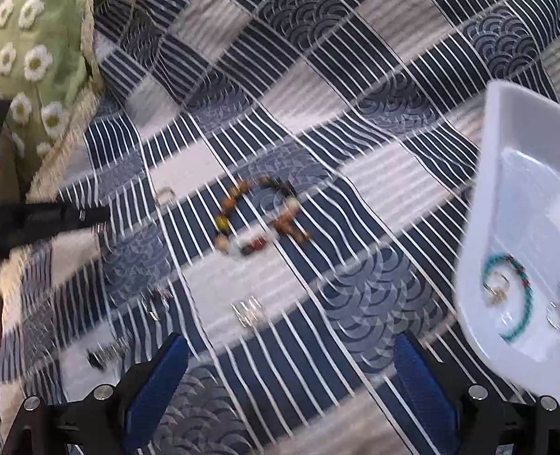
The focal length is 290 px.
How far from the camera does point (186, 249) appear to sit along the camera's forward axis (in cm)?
22.3

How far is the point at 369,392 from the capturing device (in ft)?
0.46

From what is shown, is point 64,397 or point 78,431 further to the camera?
point 64,397

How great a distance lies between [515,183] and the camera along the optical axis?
202 millimetres

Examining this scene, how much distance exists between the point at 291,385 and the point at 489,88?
0.968 ft

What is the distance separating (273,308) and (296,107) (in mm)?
220

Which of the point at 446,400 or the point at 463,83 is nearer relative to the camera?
the point at 446,400

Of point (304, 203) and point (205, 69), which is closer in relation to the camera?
point (304, 203)

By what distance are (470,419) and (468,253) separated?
3.15 inches

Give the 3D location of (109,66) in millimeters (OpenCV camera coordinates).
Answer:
(-232, -226, 294)

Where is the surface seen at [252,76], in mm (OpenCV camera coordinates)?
(-32, -173, 292)

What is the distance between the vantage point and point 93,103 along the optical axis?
308mm

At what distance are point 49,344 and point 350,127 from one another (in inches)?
14.60

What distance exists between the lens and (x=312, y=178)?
0.790 ft

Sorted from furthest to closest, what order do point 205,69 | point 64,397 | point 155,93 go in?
point 155,93
point 205,69
point 64,397

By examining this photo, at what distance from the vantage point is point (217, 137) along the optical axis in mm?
302

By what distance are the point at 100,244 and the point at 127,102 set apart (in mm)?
210

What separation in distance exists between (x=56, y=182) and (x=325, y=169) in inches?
13.24

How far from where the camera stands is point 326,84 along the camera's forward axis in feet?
0.91

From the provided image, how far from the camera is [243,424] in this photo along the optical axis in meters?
0.14

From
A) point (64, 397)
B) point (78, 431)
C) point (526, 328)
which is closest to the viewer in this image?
point (78, 431)

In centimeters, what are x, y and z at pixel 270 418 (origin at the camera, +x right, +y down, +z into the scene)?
(-0.6, 11.2, 14.1)

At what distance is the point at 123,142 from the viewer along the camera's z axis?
34.3 cm
